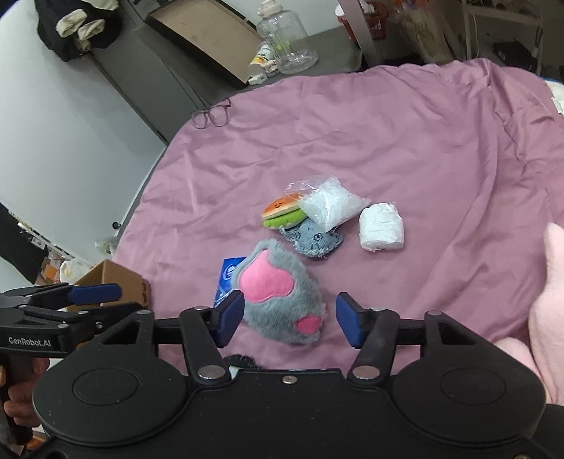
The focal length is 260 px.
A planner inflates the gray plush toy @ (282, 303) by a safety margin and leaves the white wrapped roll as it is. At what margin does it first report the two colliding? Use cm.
approximately 5.7 cm
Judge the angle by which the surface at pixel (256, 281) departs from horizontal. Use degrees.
approximately 13°
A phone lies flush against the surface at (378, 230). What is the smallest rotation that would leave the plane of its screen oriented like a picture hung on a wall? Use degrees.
approximately 84°
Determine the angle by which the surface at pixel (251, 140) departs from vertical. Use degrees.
approximately 90°
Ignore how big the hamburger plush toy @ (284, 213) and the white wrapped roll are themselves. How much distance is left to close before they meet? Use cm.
approximately 6.7 cm
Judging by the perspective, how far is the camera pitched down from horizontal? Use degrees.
approximately 51°
